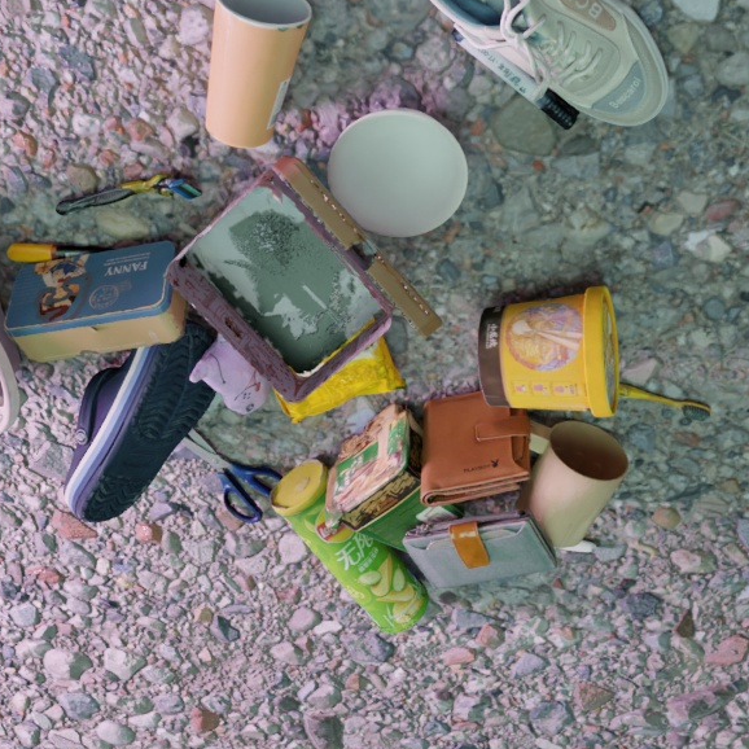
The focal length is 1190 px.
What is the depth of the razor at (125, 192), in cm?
110.1
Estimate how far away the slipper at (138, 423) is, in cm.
121.0
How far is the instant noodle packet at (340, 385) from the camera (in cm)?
116.6
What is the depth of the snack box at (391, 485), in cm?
120.3
